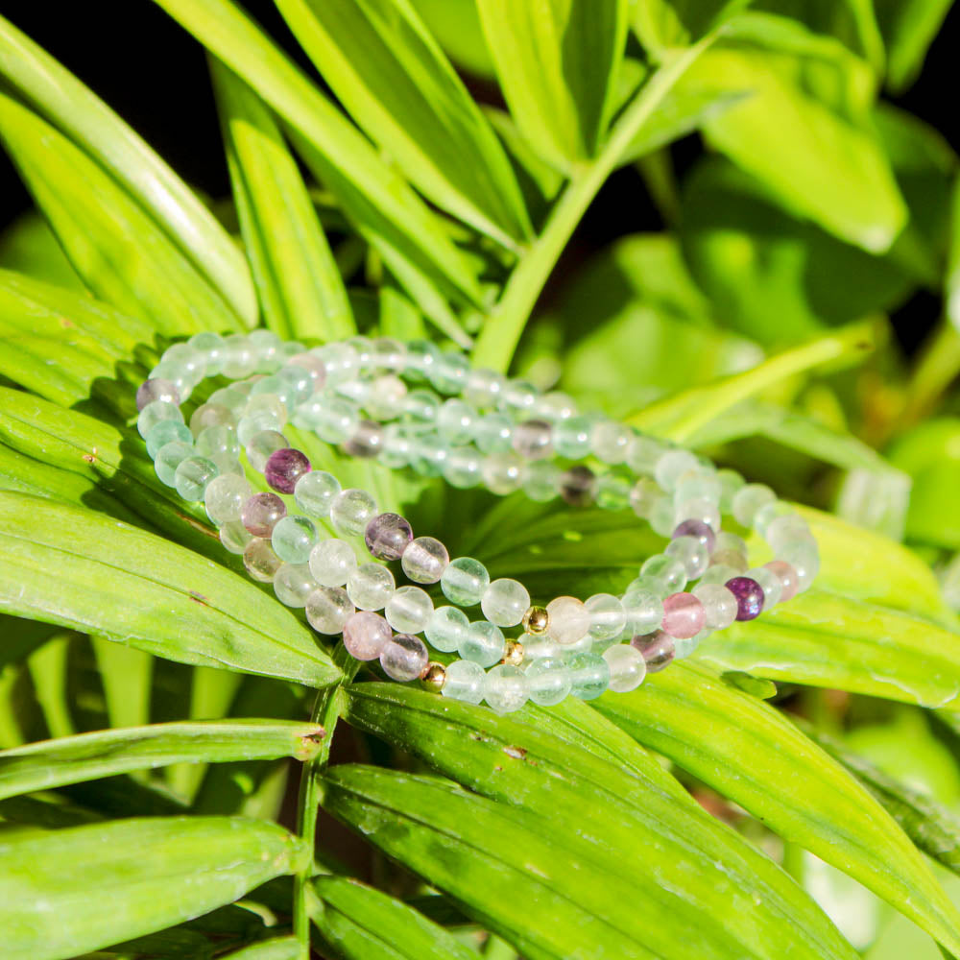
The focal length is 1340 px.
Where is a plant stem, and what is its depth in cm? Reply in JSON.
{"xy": [568, 218], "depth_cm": 16.1}
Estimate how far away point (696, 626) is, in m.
0.136
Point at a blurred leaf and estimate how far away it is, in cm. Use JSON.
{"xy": [279, 221], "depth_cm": 15.2}
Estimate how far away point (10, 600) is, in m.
0.113
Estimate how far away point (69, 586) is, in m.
0.116
